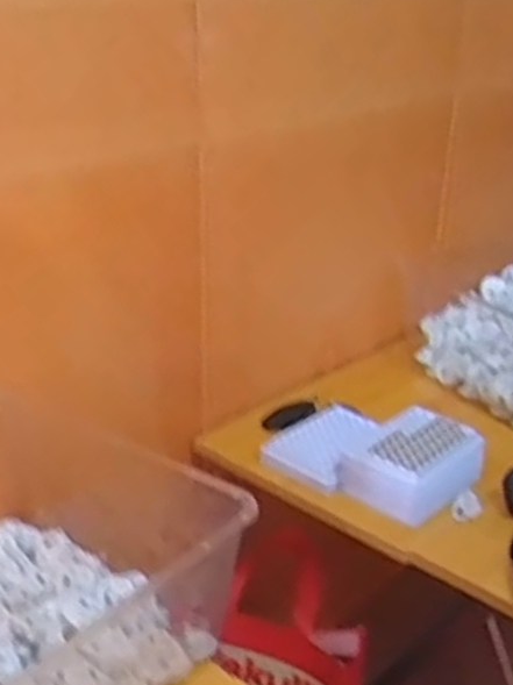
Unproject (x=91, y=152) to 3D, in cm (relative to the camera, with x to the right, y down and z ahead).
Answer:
(-14.4, -16.3, 88.2)

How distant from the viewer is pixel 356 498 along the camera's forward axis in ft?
3.06

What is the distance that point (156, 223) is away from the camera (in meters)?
0.95

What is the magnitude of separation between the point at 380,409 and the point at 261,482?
28.2 cm

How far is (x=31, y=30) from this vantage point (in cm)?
80.0

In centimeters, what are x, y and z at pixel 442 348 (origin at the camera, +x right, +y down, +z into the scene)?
(24.7, 0.9, 122.3)

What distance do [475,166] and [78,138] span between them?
93.7cm

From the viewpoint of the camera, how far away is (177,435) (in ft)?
3.38

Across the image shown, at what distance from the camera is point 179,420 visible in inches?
40.39

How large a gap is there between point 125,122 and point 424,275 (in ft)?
1.86

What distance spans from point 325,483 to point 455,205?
0.89m

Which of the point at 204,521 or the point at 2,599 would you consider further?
the point at 204,521

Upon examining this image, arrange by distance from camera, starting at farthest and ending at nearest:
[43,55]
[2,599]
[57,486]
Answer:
[57,486], [43,55], [2,599]

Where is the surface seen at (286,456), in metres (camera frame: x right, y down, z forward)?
(0.033, 0.124, 0.991)

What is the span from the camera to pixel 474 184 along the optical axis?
5.506ft

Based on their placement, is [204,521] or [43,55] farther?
[204,521]

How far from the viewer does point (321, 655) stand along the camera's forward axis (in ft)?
3.44

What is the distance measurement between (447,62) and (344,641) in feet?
2.53

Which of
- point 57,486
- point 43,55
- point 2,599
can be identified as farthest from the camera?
point 57,486

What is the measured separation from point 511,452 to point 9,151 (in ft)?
2.04

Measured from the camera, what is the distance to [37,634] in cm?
70.1

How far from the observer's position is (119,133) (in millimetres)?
892
